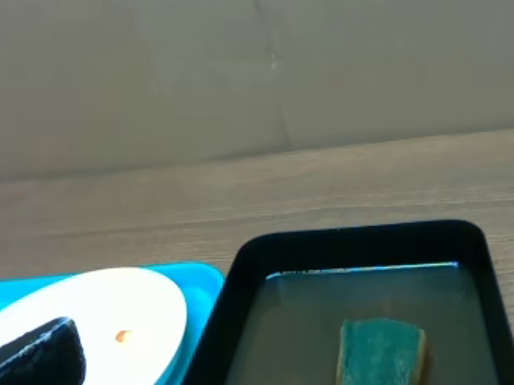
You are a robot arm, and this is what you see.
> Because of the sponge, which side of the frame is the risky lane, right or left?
Right.
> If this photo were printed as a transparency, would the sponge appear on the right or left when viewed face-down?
Left.
